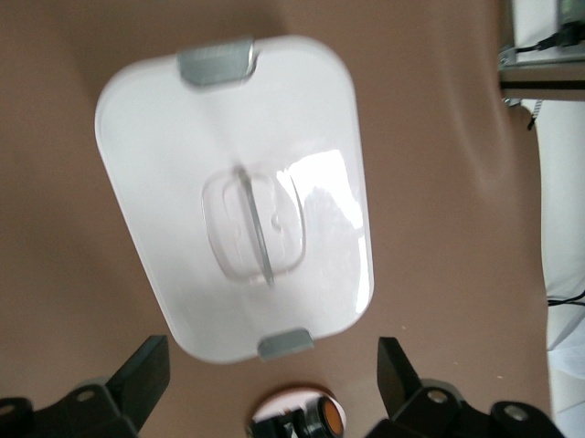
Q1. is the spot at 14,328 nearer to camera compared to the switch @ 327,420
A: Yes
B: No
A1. B

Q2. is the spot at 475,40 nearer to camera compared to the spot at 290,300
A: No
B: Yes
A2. A

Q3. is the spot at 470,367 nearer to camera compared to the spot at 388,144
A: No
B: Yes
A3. A

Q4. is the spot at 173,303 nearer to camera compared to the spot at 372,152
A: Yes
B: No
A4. A

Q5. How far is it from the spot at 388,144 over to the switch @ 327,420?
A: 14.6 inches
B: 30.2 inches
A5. A

